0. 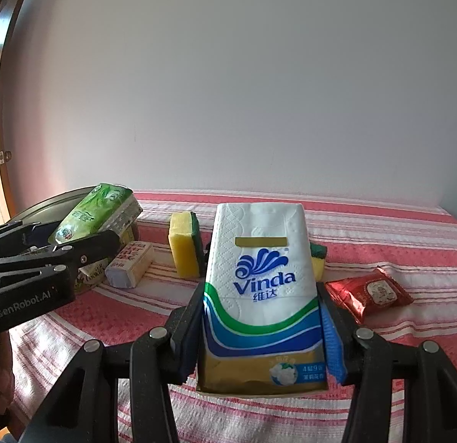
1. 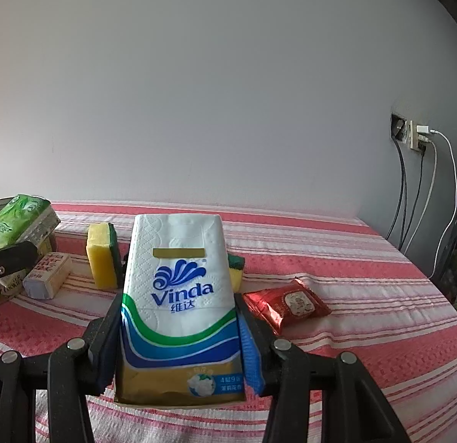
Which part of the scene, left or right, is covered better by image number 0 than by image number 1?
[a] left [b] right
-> a
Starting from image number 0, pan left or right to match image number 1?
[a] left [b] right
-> b
